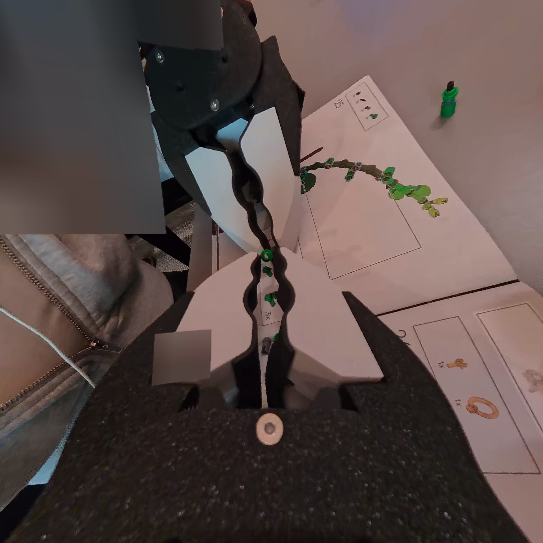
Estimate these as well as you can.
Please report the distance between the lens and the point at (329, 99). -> 20.9 cm
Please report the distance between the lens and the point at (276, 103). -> 12.9 cm
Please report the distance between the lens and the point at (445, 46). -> 16.4 cm
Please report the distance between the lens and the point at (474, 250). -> 11.0 cm
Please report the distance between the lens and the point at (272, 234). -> 14.8 cm
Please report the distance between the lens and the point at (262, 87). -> 12.8 cm
